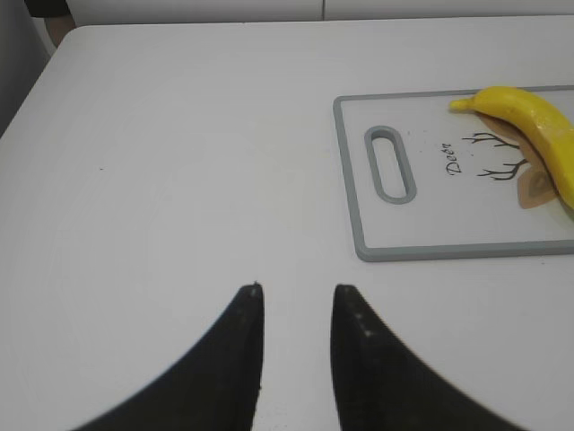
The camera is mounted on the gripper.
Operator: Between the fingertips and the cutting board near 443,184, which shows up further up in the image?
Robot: the cutting board near 443,184
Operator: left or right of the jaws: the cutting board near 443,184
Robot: right
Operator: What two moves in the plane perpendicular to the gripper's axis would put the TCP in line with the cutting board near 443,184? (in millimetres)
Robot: 148 mm right, 63 mm down
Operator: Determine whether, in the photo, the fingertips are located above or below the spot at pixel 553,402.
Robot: above
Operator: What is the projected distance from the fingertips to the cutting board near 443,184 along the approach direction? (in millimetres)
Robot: 314 mm
